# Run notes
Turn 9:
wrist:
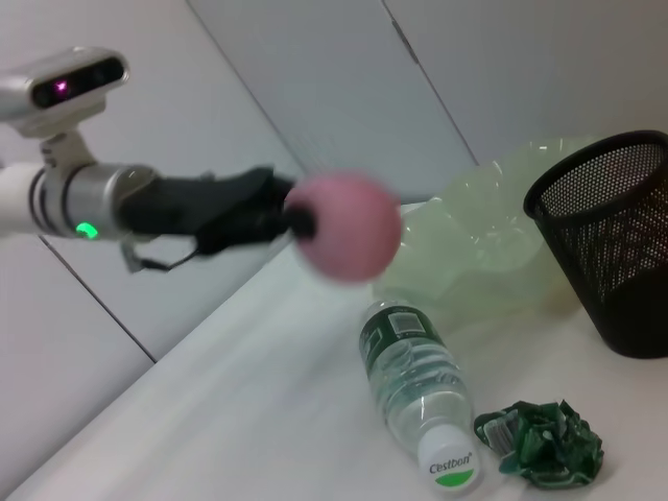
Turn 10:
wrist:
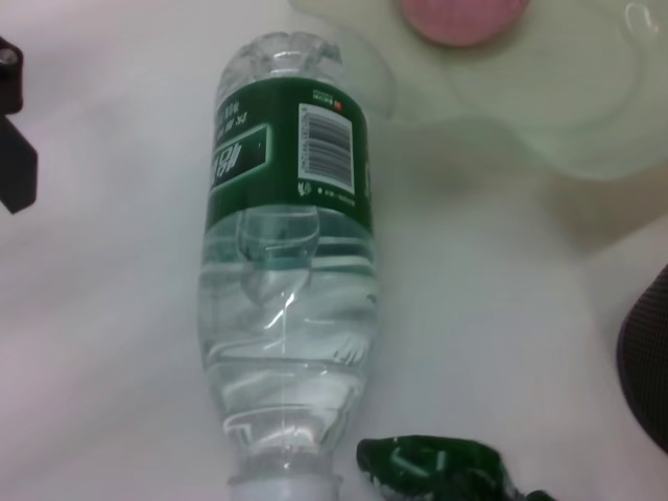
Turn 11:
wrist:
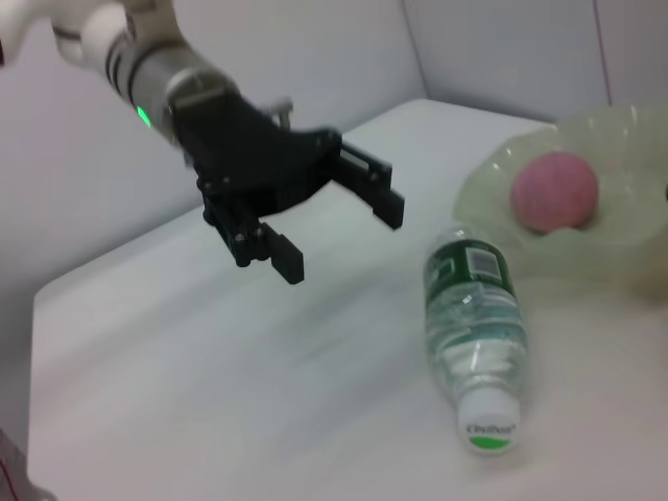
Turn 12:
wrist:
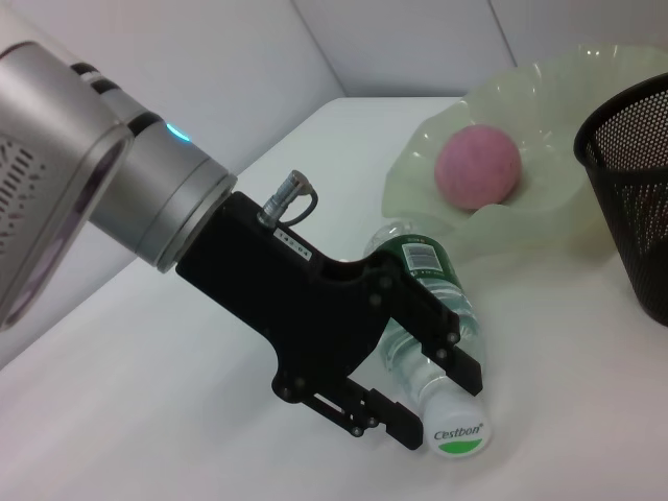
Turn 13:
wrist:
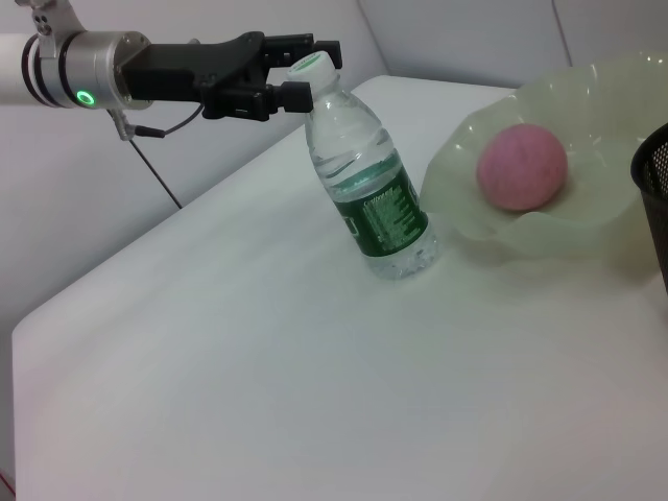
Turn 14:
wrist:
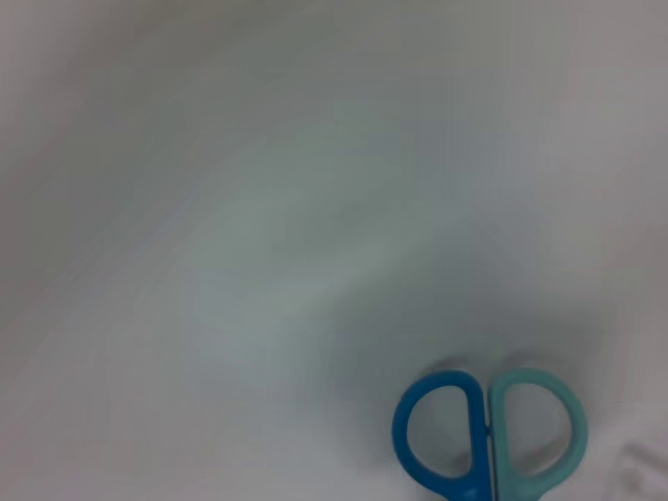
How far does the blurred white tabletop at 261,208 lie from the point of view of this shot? 21.6 centimetres.
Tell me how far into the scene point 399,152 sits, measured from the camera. 21.1 centimetres.
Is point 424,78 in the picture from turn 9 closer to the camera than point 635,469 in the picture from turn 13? No.
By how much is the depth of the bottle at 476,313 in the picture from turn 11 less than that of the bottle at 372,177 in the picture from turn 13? 7.0 centimetres.
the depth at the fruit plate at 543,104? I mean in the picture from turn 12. 52.6 centimetres.
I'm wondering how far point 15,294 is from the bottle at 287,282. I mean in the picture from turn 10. 13.4 centimetres.
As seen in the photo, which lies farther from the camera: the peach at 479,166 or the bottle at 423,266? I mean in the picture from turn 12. The peach.
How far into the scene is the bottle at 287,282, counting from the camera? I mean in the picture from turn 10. 19.0 centimetres.
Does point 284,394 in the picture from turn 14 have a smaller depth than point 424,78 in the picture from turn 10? Yes.
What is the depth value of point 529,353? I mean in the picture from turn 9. 43.2 centimetres.
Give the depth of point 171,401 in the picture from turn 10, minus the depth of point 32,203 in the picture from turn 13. -54.7 centimetres.
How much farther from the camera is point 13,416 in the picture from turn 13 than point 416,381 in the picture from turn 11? 19.3 centimetres.
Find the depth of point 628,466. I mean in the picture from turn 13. 30.0 centimetres.
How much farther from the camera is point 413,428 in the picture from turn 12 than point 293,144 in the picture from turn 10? 11.7 centimetres.
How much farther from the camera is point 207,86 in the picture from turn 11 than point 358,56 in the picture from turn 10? 9.4 centimetres.
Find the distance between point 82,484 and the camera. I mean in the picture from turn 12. 50.6 centimetres.
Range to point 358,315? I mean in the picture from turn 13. 48.8 centimetres.
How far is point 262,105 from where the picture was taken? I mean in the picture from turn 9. 96.3 centimetres.
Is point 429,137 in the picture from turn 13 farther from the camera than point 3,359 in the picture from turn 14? Yes.
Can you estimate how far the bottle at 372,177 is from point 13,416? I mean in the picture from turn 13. 43.6 centimetres.
